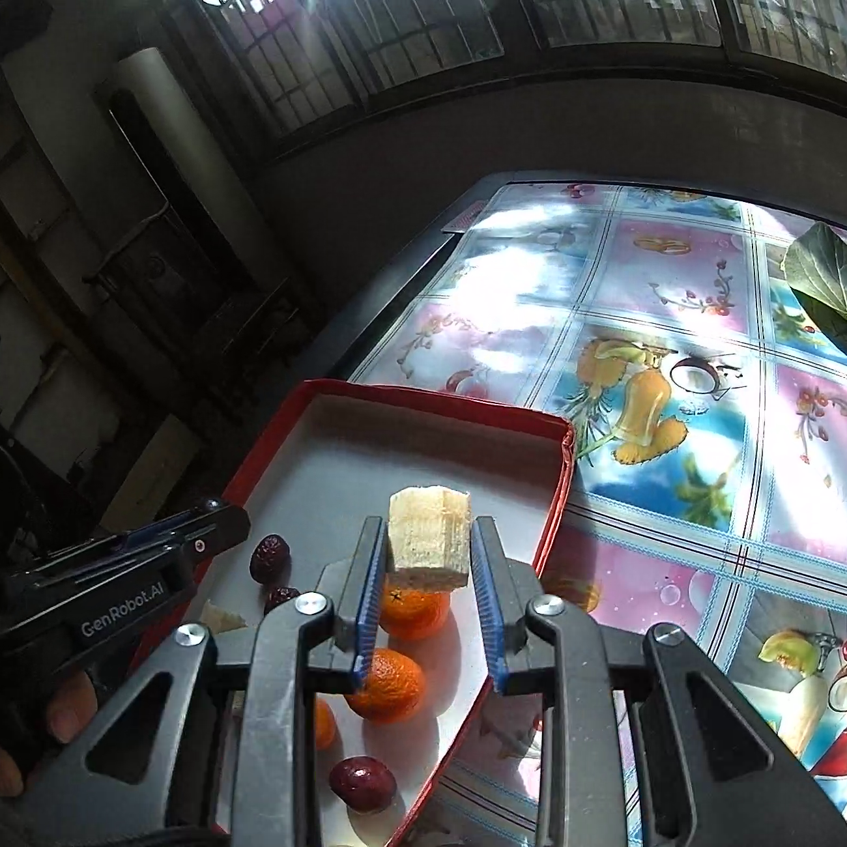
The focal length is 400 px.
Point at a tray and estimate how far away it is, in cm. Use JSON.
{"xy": [451, 399], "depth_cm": 22.5}
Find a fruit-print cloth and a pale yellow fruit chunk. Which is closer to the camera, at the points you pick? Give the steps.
Fruit-print cloth: pixel (679, 391), depth ≈ 20.4 cm
Pale yellow fruit chunk: pixel (429, 538), depth ≈ 11.6 cm
Comparison: 11.6 < 20.4
Closer to the camera: pale yellow fruit chunk
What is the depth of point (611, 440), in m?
0.205
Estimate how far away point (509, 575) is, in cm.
8.8
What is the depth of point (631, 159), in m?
0.821
